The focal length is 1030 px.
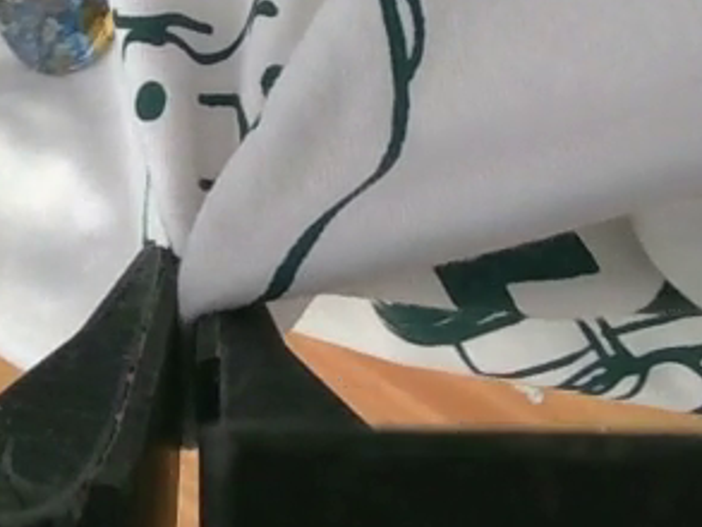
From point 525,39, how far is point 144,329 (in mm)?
61

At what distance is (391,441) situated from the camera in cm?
3.7

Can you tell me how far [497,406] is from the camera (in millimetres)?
222

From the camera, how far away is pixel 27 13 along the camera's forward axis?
0.692 ft

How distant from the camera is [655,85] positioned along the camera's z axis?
133 mm

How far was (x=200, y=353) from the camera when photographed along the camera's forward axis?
10.5cm

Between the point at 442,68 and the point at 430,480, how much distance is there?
10.2 centimetres

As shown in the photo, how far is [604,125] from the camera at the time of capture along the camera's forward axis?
0.133 meters

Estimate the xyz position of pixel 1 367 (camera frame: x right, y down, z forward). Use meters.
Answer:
(-0.101, 0.030, 0.293)

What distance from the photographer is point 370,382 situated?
23.3 cm

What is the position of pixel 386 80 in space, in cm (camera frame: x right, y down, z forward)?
(0.4, -2.4, 13.2)

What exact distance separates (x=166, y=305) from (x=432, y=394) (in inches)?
4.67

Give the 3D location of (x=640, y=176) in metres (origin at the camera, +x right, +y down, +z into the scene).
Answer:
(0.037, -0.012, 0.136)

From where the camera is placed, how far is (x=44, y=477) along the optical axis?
71 mm

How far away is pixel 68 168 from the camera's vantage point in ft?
0.691
